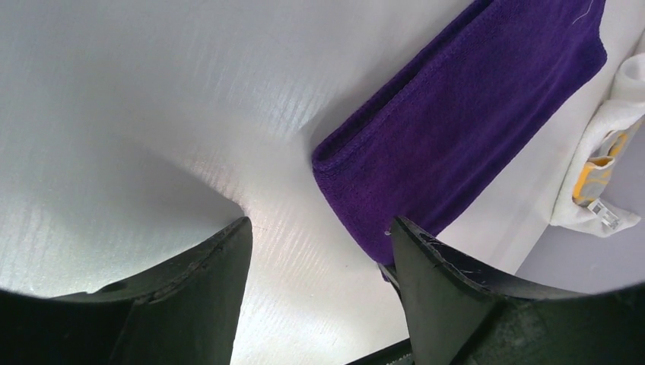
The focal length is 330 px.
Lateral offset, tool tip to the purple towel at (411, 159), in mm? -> Right: 55 millimeters
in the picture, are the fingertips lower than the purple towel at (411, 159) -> Yes
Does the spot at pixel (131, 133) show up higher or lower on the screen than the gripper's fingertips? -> Higher
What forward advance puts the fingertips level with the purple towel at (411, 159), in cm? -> 5.8 centimeters
